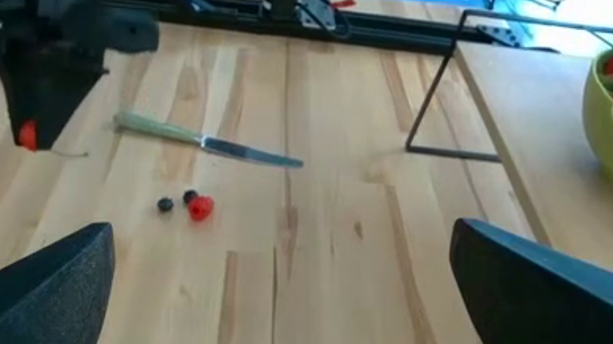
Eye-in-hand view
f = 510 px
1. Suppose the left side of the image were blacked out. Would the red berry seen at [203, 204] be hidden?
Yes.
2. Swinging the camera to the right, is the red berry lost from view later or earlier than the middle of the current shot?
Earlier.
